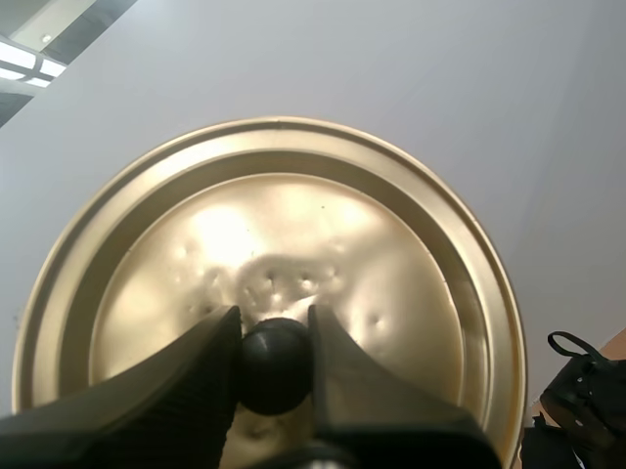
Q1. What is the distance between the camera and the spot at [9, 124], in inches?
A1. 14.7 inches

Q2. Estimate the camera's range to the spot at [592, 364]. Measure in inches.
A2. 12.8 inches

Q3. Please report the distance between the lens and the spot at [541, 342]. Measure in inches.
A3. 23.5 inches

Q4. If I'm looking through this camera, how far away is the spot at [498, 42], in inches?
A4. 17.7 inches

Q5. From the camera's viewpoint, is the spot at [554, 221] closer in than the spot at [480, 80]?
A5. no

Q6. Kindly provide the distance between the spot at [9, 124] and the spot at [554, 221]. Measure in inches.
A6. 26.4 inches

